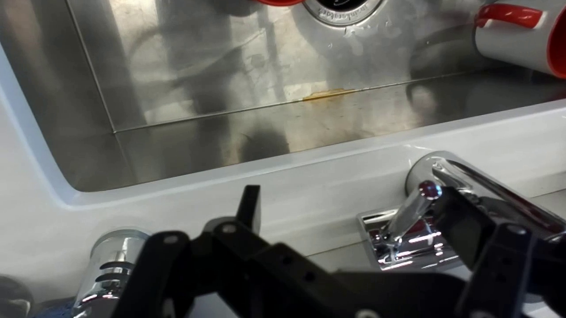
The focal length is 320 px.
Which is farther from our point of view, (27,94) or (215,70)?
(215,70)

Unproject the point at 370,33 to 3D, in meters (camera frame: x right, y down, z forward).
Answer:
(0.104, -0.154, 0.394)

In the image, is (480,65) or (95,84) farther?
(480,65)

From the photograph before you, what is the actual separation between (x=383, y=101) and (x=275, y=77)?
5.00 inches

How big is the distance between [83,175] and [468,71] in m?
0.465

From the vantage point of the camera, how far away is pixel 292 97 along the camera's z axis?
39.9 centimetres

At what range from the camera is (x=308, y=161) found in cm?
24.2

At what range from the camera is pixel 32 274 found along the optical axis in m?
0.223

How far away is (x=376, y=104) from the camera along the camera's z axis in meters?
0.355

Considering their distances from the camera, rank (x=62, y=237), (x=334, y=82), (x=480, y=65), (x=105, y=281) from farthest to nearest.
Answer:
(x=480, y=65)
(x=334, y=82)
(x=62, y=237)
(x=105, y=281)

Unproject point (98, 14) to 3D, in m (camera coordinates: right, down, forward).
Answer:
(-0.182, -0.143, 0.317)

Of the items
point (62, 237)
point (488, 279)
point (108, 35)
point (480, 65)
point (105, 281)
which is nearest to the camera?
point (488, 279)

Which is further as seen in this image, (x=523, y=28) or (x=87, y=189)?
(x=523, y=28)

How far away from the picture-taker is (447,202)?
147 millimetres

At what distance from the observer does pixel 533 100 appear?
0.328 meters

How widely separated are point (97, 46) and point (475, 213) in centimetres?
35.8

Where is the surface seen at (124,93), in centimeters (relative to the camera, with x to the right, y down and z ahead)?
(-17.4, -7.2, 35.0)

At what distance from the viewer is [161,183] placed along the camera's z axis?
0.233 m

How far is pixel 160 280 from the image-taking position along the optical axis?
8.9 centimetres

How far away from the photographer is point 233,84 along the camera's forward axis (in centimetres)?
37.4

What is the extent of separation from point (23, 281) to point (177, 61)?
0.781 feet

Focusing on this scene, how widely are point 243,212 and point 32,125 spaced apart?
0.516ft

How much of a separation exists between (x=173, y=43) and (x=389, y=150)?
0.814 feet
